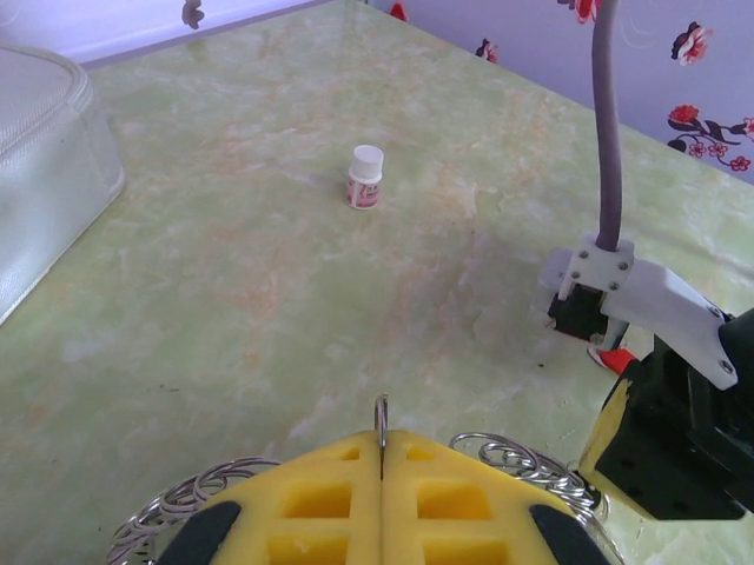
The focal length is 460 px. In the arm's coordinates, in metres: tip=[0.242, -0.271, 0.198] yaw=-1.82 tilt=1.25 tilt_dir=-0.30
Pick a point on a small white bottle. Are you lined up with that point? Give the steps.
Small white bottle: at (365, 173)
Where the gripper would land if lowered vertically: below the image
Gap right in the image ≈ 0.004 m
Gap up in the image ≈ 0.284 m
Image right, in the arm's axes = (cos(yaw), sin(yaw)) = (cos(-1.82), sin(-1.82)) = (-0.247, -0.969)
Image up, in the arm's axes = (-sin(yaw), cos(yaw)) = (0.969, -0.247)
Move = gap right × image right + gap up × image up = 0.004 × (-0.247, -0.969) + 0.284 × (0.969, -0.247) = (0.274, -0.074) m
New position = tip + move = (0.242, -0.271) + (0.274, -0.074) = (0.516, -0.345) m
Distance to move = √(0.274² + (-0.074)²) = 0.284 m
Lined up (within 0.02 m)? 0.284 ≥ 0.02, so no
